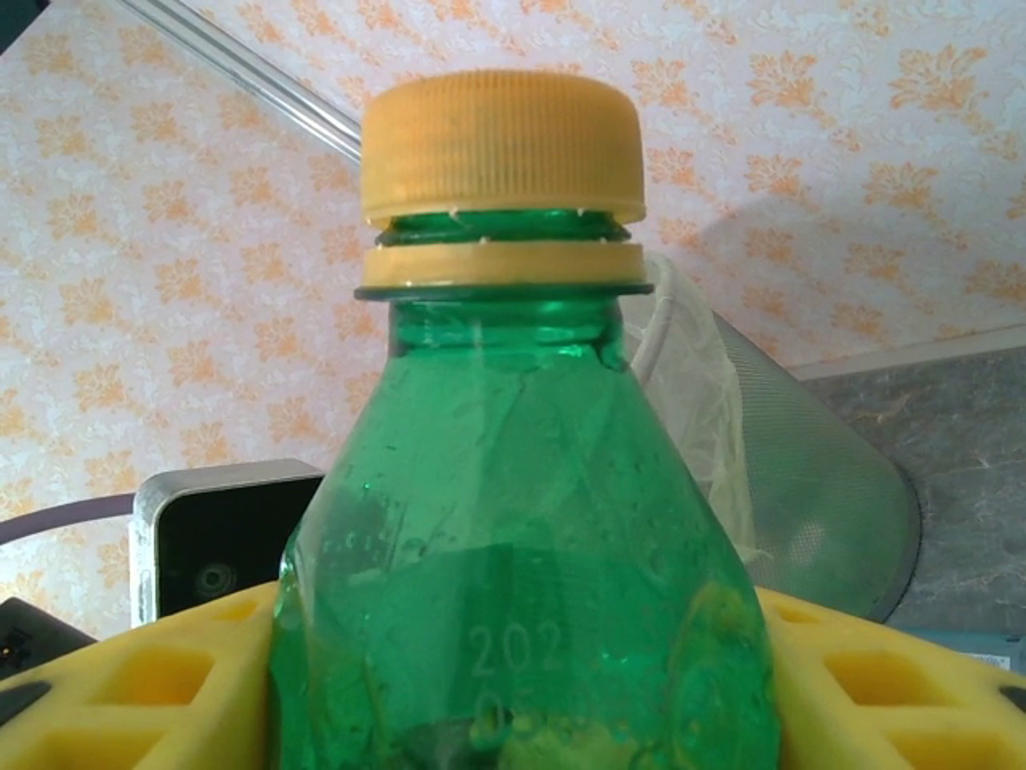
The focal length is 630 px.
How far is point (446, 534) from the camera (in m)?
0.06
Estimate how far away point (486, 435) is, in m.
0.07
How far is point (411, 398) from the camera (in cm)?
7.1
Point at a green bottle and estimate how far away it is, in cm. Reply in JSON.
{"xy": [518, 592], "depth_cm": 6.1}
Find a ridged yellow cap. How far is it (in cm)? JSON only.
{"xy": [489, 140], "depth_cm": 6.8}
